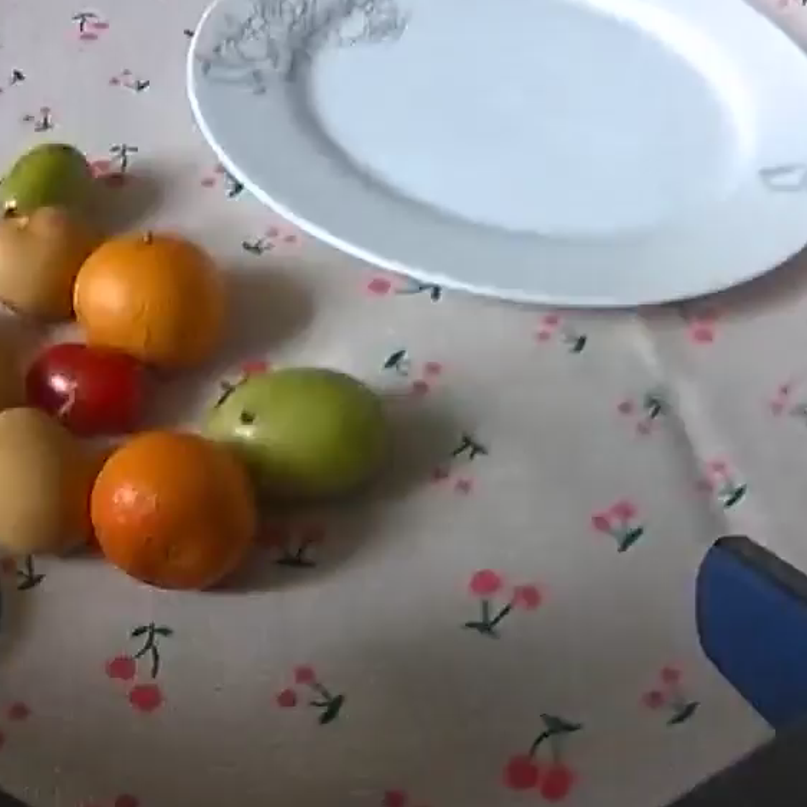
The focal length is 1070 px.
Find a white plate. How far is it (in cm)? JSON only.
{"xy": [533, 115], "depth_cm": 32.1}
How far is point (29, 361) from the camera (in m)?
0.245
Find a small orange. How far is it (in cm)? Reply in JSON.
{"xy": [174, 510], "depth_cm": 19.1}
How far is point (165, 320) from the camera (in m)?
0.231
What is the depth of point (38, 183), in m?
0.265
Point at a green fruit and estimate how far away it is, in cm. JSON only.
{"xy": [309, 432], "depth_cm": 20.9}
